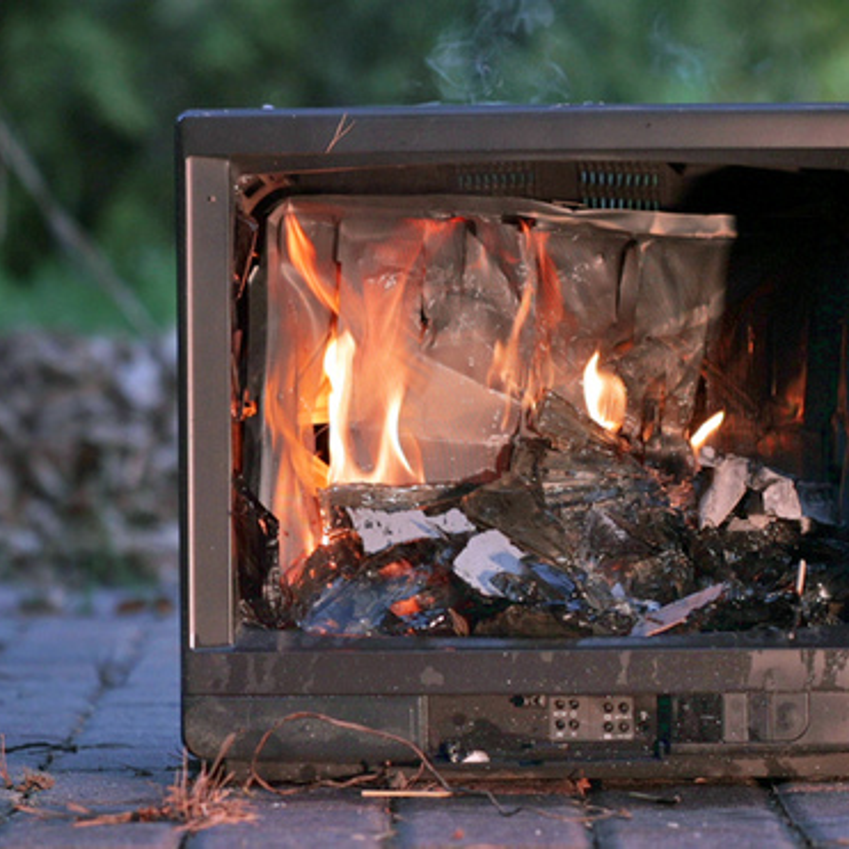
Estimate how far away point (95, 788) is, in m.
2.63
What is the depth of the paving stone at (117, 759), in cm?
288.1
